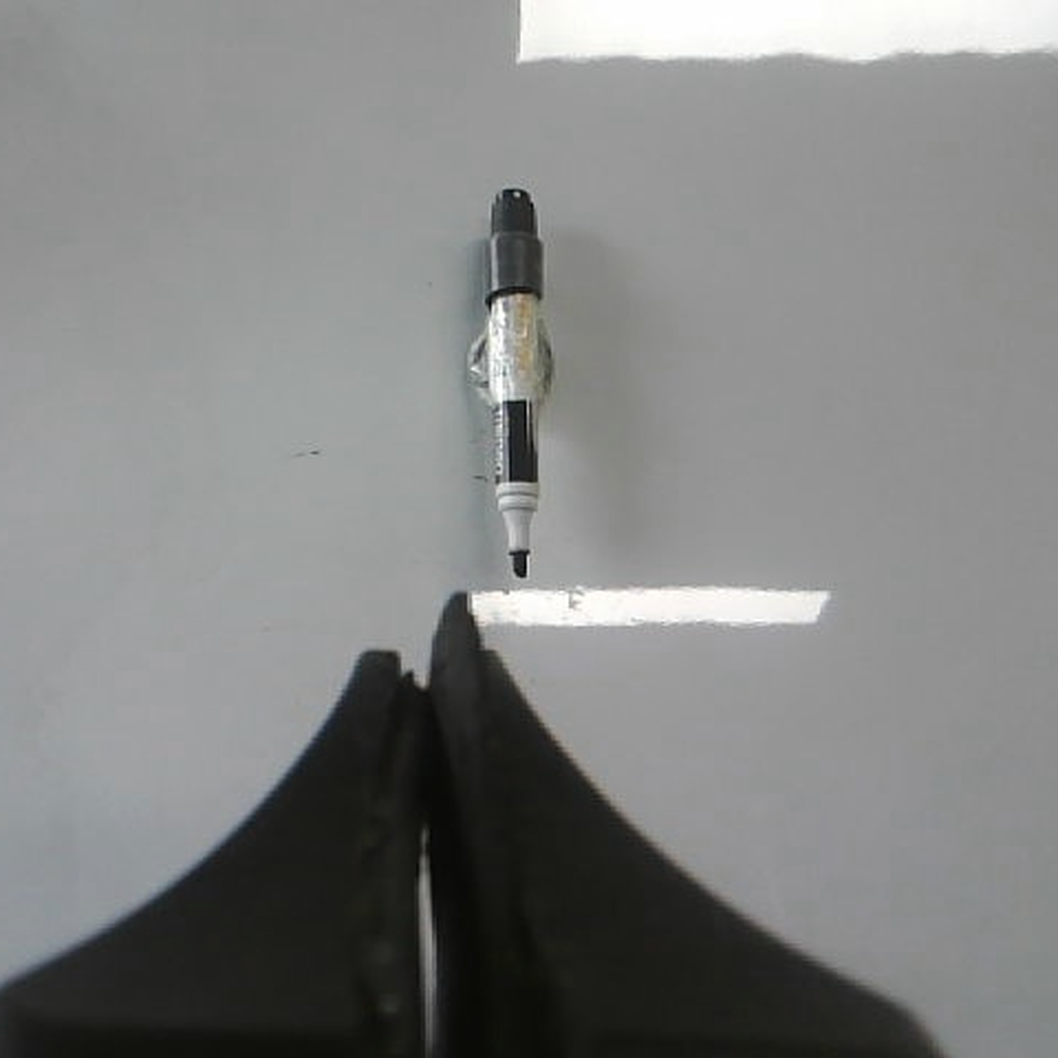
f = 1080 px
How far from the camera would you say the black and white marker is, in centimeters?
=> 35.9
